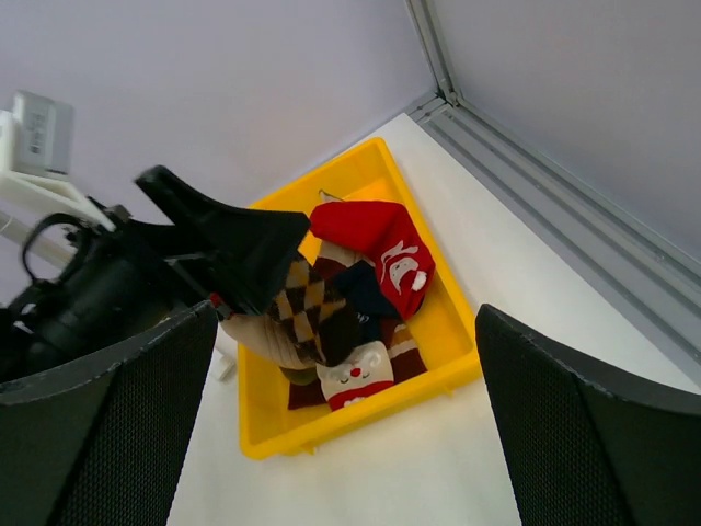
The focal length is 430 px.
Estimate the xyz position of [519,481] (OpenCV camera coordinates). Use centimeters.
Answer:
(4.4, 5.8, 11.2)

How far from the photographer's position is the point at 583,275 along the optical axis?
16.79 inches

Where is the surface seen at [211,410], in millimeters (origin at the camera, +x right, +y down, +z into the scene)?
(-171, 180, 520)

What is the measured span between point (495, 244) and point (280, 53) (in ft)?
1.391

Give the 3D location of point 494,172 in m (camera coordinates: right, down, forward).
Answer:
(0.188, -0.119, 0.566)

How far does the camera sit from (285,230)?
0.289 m

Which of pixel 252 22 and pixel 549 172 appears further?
pixel 252 22

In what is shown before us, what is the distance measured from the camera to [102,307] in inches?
8.84

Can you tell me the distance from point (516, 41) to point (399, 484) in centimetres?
48.6

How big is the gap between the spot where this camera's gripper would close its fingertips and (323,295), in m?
0.243

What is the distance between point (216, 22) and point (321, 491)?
0.596 m

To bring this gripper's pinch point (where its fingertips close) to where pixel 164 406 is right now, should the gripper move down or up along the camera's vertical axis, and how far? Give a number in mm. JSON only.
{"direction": "down", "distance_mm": 19}

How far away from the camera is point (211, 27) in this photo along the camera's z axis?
58.5 cm

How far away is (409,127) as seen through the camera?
686 millimetres

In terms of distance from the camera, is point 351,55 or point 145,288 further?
point 351,55

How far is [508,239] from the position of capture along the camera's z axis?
477 mm

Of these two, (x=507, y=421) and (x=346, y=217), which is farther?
(x=346, y=217)

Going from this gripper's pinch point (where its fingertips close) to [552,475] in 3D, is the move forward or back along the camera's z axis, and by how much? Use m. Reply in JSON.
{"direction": "back", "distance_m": 0.055}

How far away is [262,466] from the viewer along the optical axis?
44.4 centimetres

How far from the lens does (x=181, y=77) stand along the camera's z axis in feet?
1.998

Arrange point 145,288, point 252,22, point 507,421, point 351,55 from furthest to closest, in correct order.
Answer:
1. point 351,55
2. point 252,22
3. point 145,288
4. point 507,421

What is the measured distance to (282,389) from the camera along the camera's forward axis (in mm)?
487

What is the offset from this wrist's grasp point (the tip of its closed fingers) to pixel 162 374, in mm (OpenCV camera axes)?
(-45, 10, -41)

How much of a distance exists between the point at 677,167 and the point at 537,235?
0.144m

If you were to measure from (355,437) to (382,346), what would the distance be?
9.2 centimetres

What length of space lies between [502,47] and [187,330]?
54.1cm

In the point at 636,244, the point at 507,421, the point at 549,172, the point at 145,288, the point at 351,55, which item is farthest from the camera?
the point at 351,55
